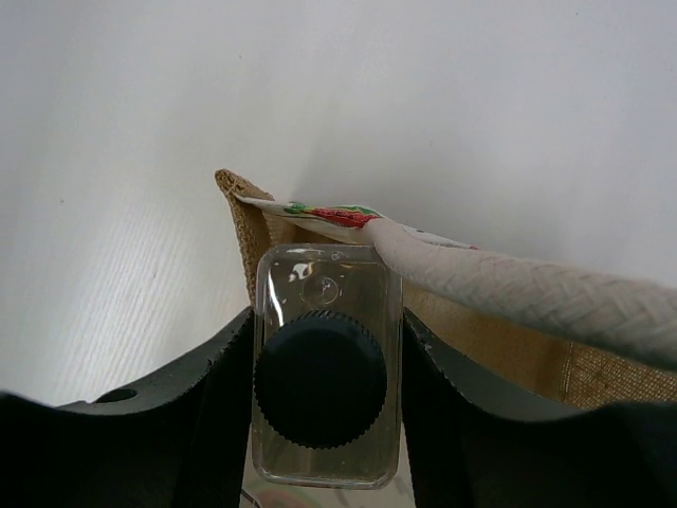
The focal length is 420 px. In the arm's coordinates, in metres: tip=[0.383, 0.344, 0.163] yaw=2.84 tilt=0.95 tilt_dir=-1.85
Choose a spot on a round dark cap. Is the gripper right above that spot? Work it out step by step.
Round dark cap: pixel (321, 378)
Where the gripper would land: (328, 313)
Gap right in the picture ≈ 0.000 m
Gap up in the picture ≈ -0.011 m
Picture right, in the arm's axes = (cos(yaw), sin(yaw)) = (cos(2.84), sin(2.84)) = (-0.955, 0.297)
Picture up, in the arm's axes = (-sin(yaw), cos(yaw)) = (-0.297, -0.955)
Move = gap right * picture right + gap up * picture up = 0.000 * (-0.955, 0.297) + (-0.011) * (-0.297, -0.955) = (0.003, 0.011) m
New position = tip + move = (0.383, 0.344) + (0.003, 0.011) = (0.386, 0.355) m
Distance to move = sqrt(0.003^2 + 0.011^2) = 0.011 m
Lined up (within 0.02 m)? 0.011 < 0.02, so yes
